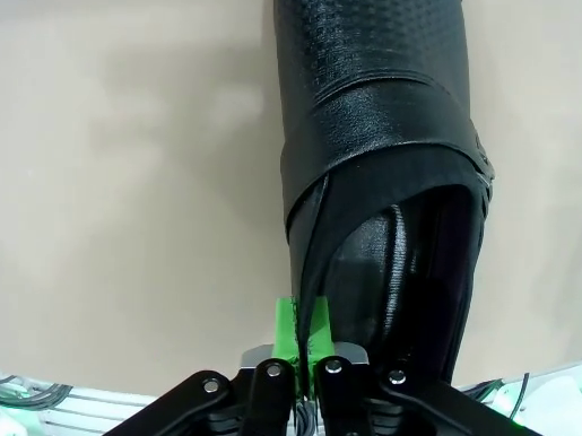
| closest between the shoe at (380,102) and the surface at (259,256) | shoe at (380,102) |
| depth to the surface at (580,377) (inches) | 19.1 |
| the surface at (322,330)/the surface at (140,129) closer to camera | surface at (322,330) |
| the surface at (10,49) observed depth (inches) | 6.2 |
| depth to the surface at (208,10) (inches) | 6.6 |
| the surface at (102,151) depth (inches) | 7.2 |
